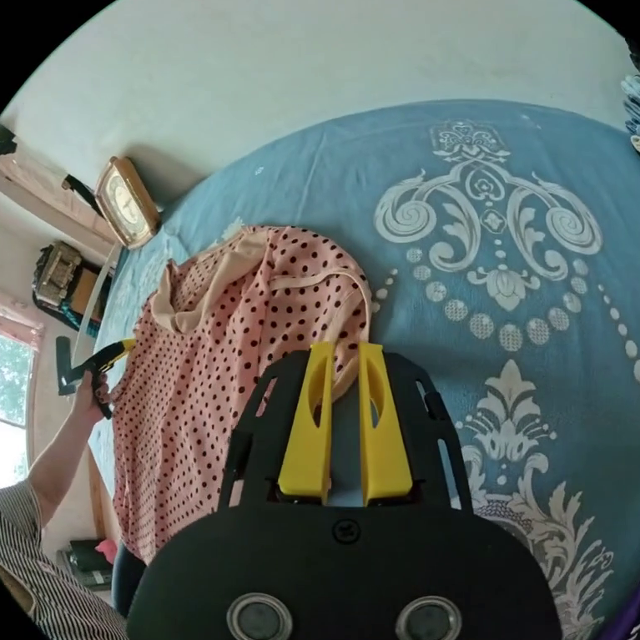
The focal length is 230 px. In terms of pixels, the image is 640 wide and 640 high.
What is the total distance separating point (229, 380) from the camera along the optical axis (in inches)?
9.22

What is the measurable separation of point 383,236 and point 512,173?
6.51 inches

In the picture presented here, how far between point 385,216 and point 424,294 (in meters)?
0.099

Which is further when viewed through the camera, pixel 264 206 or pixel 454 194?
pixel 264 206

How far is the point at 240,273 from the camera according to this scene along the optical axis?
273 millimetres

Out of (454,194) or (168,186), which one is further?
(168,186)

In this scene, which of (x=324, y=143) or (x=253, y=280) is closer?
(x=253, y=280)

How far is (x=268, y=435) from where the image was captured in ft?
0.228

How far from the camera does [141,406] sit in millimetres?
336

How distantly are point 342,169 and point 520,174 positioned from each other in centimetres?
21.7

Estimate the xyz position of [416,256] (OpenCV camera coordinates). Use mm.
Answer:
(81, -56, 186)

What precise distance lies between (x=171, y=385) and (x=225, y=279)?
171mm

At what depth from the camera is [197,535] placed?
0.036 metres

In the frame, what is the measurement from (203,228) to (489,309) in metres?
0.505

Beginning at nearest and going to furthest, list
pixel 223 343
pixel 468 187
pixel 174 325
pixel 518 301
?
pixel 518 301
pixel 468 187
pixel 223 343
pixel 174 325

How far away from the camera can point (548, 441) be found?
86mm

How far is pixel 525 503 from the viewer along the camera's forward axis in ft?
0.252

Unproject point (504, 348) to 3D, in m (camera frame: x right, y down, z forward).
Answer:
(0.124, 0.016, 0.126)

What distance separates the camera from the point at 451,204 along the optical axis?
0.618 ft

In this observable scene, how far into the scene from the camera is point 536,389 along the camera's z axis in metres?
0.104

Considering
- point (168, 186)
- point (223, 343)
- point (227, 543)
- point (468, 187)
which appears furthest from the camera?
point (168, 186)

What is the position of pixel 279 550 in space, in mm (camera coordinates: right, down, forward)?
(-11, 49, 35)
